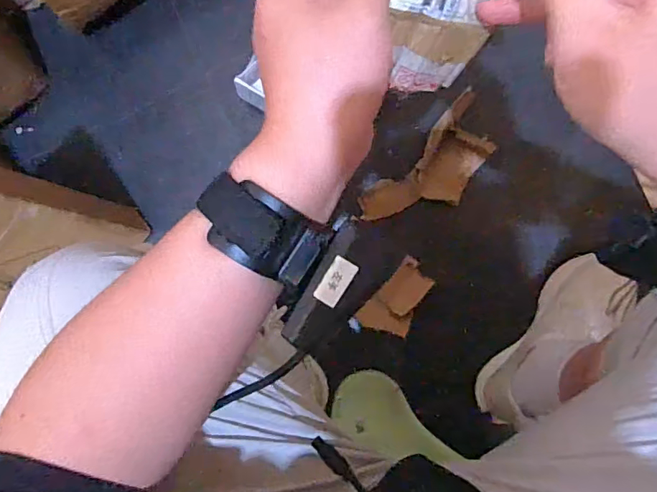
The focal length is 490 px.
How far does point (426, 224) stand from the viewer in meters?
0.732

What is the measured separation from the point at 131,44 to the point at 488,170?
1.910 feet

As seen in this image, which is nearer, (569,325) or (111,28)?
(569,325)

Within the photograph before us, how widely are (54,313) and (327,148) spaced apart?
7.33 inches

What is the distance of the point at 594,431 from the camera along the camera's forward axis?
1.322 ft

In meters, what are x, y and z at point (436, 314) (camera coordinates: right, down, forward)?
(0.156, 0.101, 0.735)

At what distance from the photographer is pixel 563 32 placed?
0.220 metres

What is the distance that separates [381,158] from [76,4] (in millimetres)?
489

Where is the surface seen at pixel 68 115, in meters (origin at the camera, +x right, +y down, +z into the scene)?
(-0.433, -0.217, 0.785)

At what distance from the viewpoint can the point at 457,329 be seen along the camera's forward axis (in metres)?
0.730

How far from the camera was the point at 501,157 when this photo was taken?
0.694 metres

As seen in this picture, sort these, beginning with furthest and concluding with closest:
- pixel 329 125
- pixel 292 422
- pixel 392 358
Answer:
pixel 392 358, pixel 292 422, pixel 329 125

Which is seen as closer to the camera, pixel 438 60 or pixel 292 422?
pixel 438 60

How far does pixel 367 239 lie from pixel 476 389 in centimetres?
26.2

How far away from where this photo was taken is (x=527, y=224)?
2.299 ft

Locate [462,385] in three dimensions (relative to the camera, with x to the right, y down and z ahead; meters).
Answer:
(0.190, 0.199, 0.719)

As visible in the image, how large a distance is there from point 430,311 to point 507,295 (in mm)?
107

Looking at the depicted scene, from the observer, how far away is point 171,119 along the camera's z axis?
0.844 metres

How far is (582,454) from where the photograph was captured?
394 mm

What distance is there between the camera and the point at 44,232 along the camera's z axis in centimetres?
57.3

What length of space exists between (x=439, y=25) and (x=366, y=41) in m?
0.067

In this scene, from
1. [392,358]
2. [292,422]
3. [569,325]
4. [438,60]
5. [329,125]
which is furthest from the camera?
[392,358]

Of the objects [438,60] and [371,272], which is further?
[371,272]
